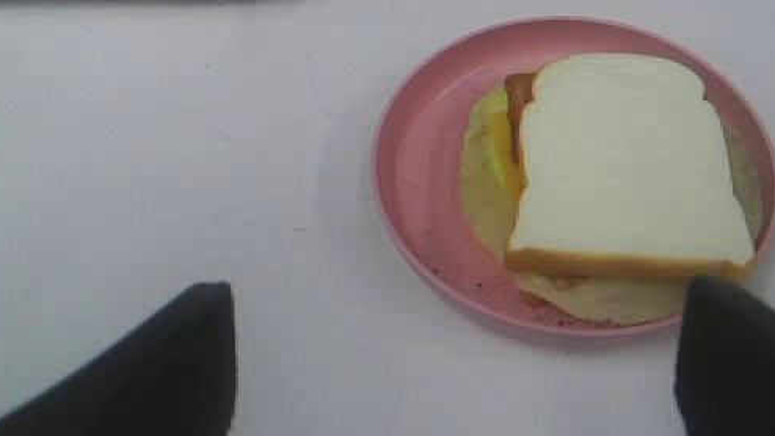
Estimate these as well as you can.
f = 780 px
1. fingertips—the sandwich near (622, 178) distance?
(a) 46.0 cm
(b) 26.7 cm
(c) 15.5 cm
(b)
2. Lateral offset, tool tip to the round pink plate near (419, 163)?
left by 1.5 cm
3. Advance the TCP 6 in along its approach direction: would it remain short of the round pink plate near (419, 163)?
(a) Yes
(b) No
(a)
